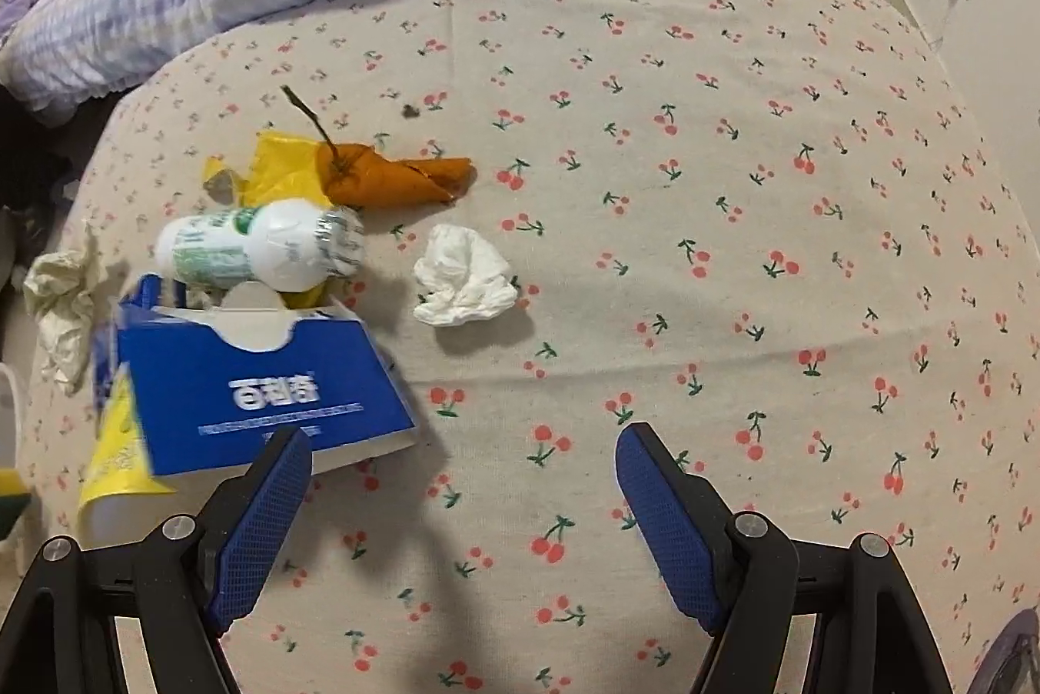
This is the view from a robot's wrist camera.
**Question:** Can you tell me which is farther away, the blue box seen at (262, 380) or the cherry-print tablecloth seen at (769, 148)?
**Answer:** cherry-print tablecloth

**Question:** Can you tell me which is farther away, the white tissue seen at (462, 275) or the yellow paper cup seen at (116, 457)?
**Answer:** white tissue

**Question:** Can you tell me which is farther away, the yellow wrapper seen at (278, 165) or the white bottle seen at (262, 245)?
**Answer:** yellow wrapper

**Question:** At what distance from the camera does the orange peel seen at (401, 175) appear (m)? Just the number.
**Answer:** 0.200

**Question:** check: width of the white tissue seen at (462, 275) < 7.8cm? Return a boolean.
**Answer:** true

